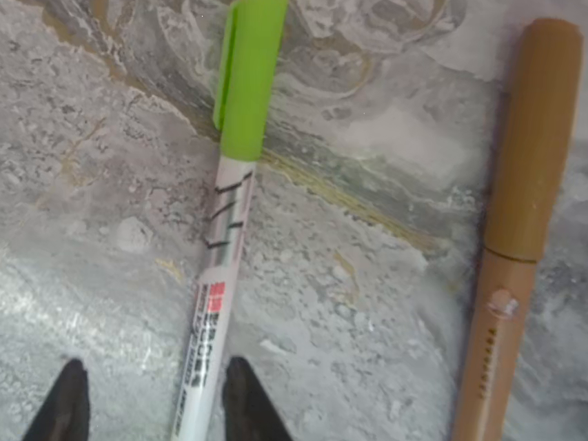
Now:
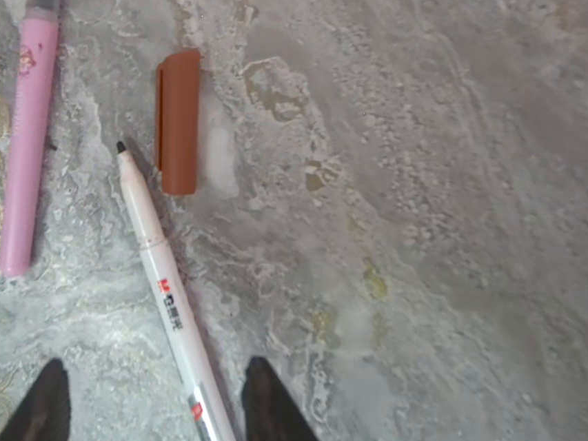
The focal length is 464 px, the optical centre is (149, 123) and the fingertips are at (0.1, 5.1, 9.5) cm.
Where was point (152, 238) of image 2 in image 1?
out of view
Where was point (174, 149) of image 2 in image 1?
out of view
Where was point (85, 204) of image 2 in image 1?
out of view
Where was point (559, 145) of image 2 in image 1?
[107, 289]
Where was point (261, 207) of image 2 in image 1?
out of view
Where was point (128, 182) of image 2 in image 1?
out of view
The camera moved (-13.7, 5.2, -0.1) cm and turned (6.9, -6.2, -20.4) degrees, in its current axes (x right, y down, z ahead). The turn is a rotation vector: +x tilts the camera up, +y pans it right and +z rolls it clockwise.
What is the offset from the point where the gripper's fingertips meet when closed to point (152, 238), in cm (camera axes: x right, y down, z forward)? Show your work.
Same point in image 1: out of view, so can't triangulate
Depth ≈ 14.7 cm
Right of the camera ≈ 0.1 cm
Down from the camera ≈ 3.4 cm
Offset = (right, down, depth) - fingertips = (0.1, 3.4, 14.7) - (0.1, 5.1, 9.5) = (0.0, -1.7, 5.2) cm
Between the fingers? no
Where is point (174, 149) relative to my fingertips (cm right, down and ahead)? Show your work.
Same point in image 1: out of view, so can't triangulate
Depth ≈ 14.5 cm
Right of the camera = (x - centre x) · depth / focal length = (174 - 149) · 14.5 / 464 = 0.8 cm
Down from the camera = (y - centre y) · depth / focal length = (149 - 123) · 14.5 / 464 = 0.8 cm
Offset = (right, down, depth) - fingertips = (0.8, 0.8, 14.5) - (0.1, 5.1, 9.5) = (0.7, -4.3, 5.0) cm
Between the fingers? no
